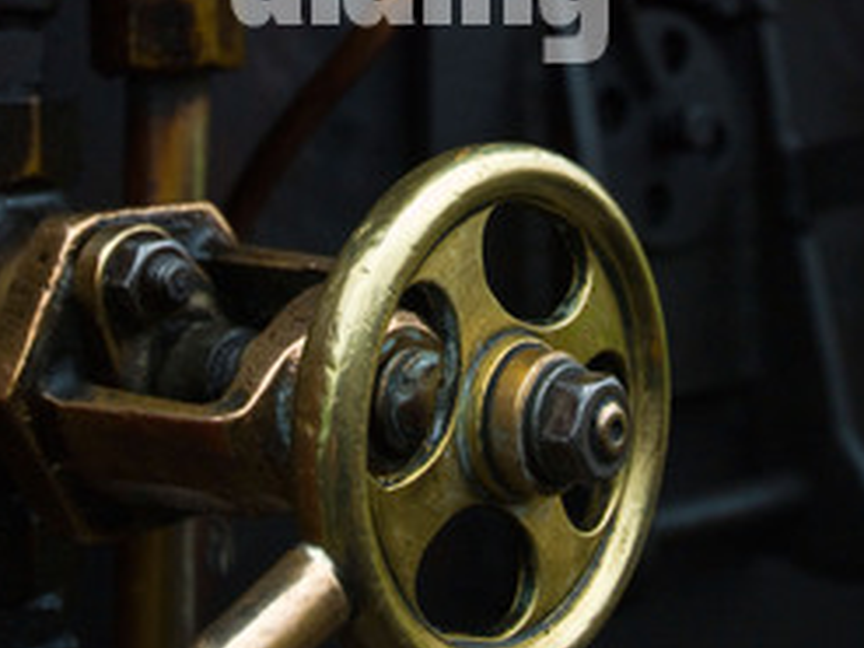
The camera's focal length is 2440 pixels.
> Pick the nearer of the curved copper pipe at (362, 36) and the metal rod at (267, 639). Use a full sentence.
Of the metal rod at (267, 639) and the curved copper pipe at (362, 36), the one nearer the lens is the metal rod.
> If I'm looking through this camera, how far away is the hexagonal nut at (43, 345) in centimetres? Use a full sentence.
From the lens, the hexagonal nut at (43, 345) is about 55.2 centimeters away.
